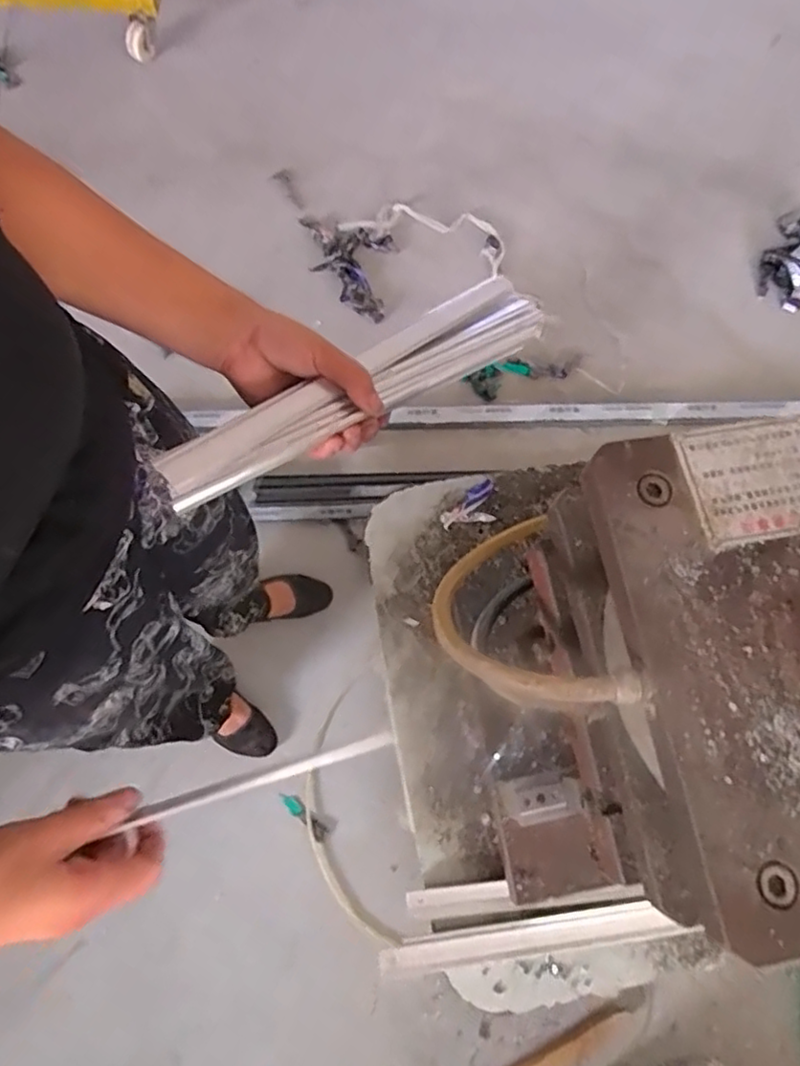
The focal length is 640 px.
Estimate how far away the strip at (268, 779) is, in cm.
42.4
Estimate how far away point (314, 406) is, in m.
0.492
